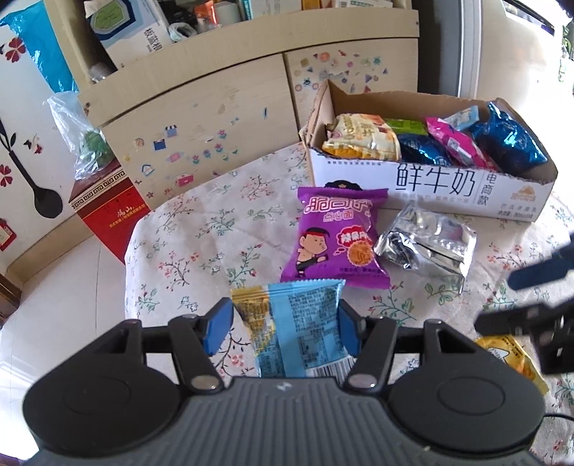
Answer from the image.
(1) How far into the scene is the light-blue snack packet at (301, 329), counting from the camera?
(A) 5.2 in (B) 8.5 in
Solution: (A)
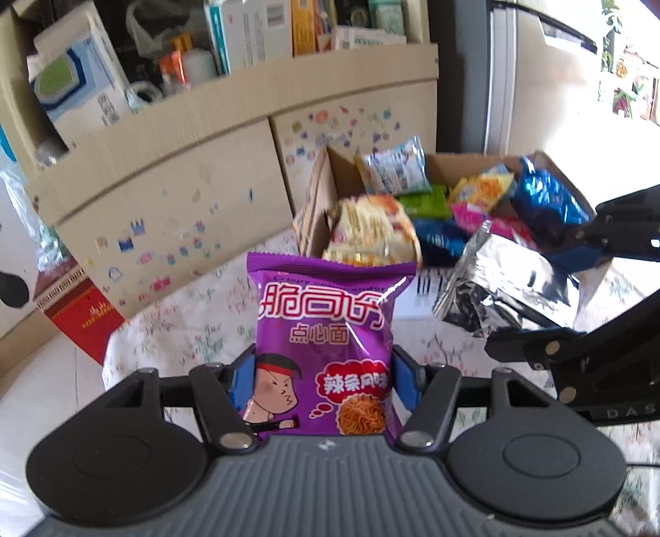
(2) How far into the scene is the surface at (208, 346), counting from the camera?
(A) 7.7 in (B) 11.1 in (C) 5.3 in
Solution: (B)
